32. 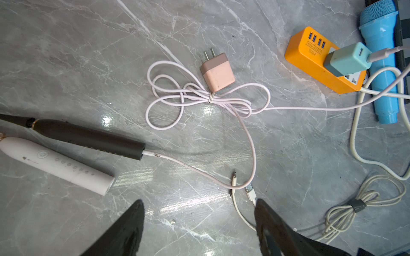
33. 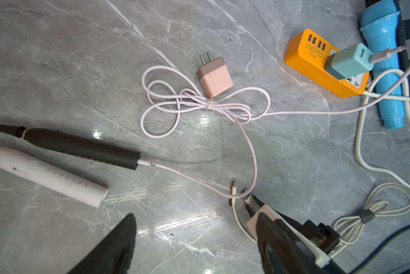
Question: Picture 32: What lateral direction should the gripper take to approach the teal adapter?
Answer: Right.

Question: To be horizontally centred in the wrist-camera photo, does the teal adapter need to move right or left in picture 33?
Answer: Left.

